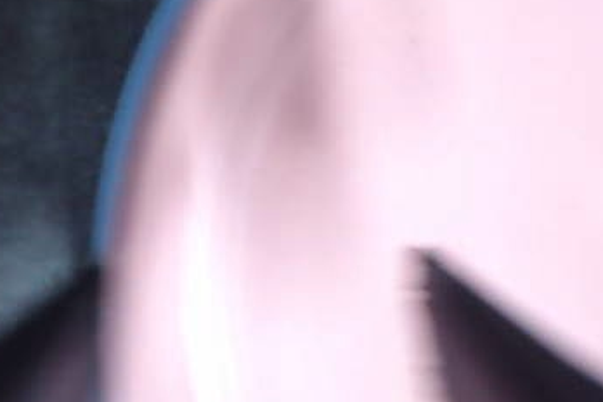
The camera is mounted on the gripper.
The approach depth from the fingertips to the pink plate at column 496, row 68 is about 7.0cm.
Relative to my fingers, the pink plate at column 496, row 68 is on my right.
